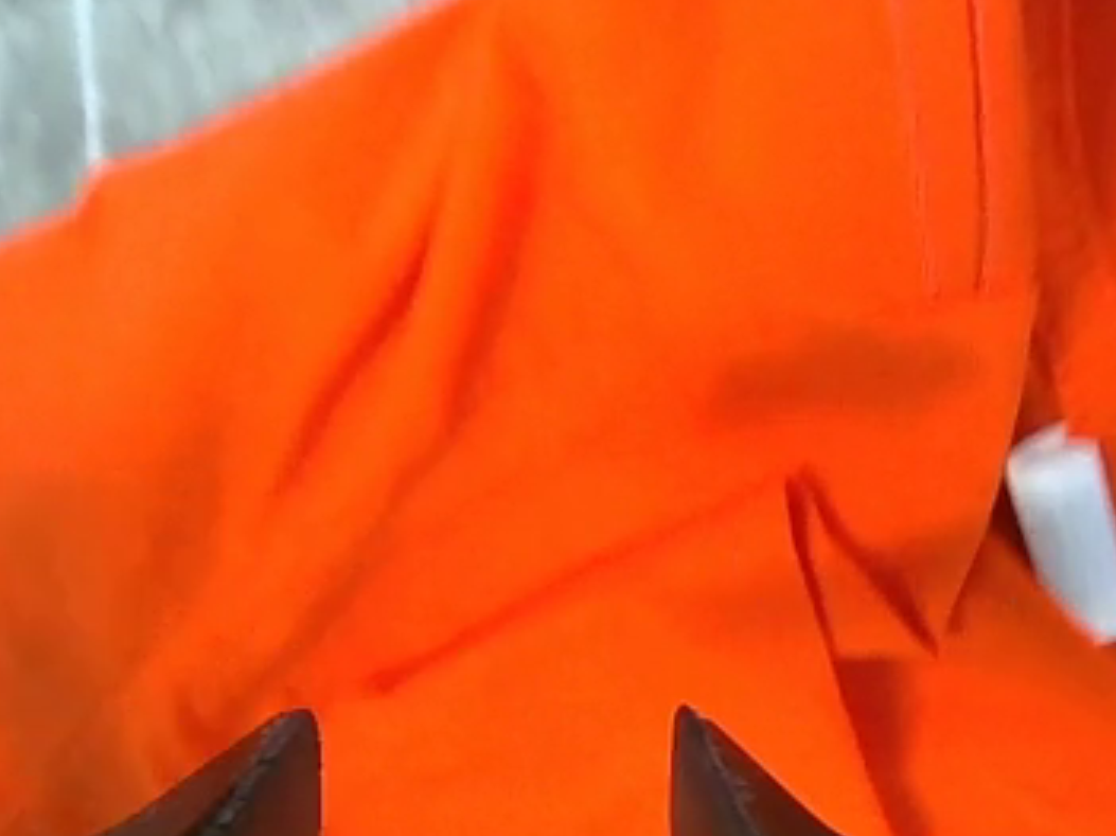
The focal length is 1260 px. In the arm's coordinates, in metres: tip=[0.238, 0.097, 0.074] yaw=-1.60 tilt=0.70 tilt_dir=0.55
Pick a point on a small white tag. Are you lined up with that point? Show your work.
Small white tag: at (1057, 478)
Where the gripper would land if lowered straight down: (640, 620)
Error right in the picture ≈ 0.057 m
Error up in the picture ≈ 0.030 m
Picture right, in the arm's axes = (cos(yaw), sin(yaw)) = (cos(-1.60), sin(-1.60)) = (-0.029, -1.000)
Picture up, in the arm's axes = (-sin(yaw), cos(yaw)) = (1.000, -0.029)
Move = error right * picture right + error up * picture up = 0.057 * (-0.029, -1.000) + 0.030 * (1.000, -0.029) = (0.028, -0.058) m
New position = tip + move = (0.238, 0.097) + (0.028, -0.058) = (0.266, 0.039) m
Distance to move = sqrt(0.028^2 + (-0.058)^2) = 0.064 m
Lined up (within 0.02 m)? 0.064 >= 0.02, so no
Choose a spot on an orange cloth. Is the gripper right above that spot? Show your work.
Orange cloth: at (548, 383)
Where the gripper would land if lowered straight down: (640, 620)
Error right in the picture ≈ -0.012 m
Error up in the picture ≈ 0.037 m
Picture right, in the arm's axes = (cos(yaw), sin(yaw)) = (cos(-1.60), sin(-1.60)) = (-0.029, -1.000)
Picture up, in the arm's axes = (-sin(yaw), cos(yaw)) = (1.000, -0.029)
Move = error right * picture right + error up * picture up = -0.012 * (-0.029, -1.000) + 0.037 * (1.000, -0.029) = (0.037, 0.011) m
New position = tip + move = (0.238, 0.097) + (0.037, 0.011) = (0.275, 0.108) m
Distance to move = sqrt(0.037^2 + 0.011^2) = 0.039 m
Lined up (within 0.02 m)? 0.039 >= 0.02, so no
